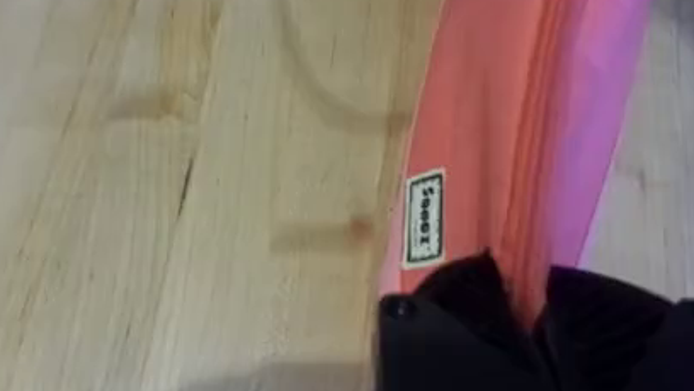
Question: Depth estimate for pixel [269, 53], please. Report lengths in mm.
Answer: 322mm

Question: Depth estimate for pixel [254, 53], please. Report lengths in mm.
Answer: 323mm

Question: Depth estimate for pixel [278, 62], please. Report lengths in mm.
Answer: 320mm

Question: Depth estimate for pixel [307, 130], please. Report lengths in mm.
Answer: 303mm

